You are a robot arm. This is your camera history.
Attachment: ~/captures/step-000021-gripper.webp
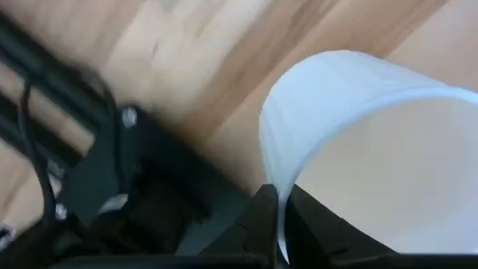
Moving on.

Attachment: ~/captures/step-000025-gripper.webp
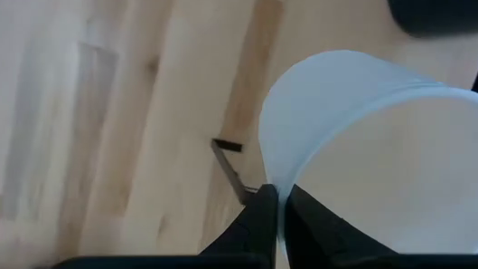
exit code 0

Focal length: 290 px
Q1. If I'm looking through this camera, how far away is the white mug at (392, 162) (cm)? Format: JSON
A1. {"estimate_cm": 14.4}

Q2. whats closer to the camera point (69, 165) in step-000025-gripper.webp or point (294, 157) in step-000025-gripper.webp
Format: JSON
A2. {"estimate": "point (294, 157) in step-000025-gripper.webp"}

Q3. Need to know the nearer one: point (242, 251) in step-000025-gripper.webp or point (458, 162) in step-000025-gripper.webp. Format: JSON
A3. {"estimate": "point (242, 251) in step-000025-gripper.webp"}

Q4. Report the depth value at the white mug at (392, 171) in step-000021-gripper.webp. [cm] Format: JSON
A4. {"estimate_cm": 14.7}

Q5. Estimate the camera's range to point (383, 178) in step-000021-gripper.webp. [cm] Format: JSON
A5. {"estimate_cm": 14.8}

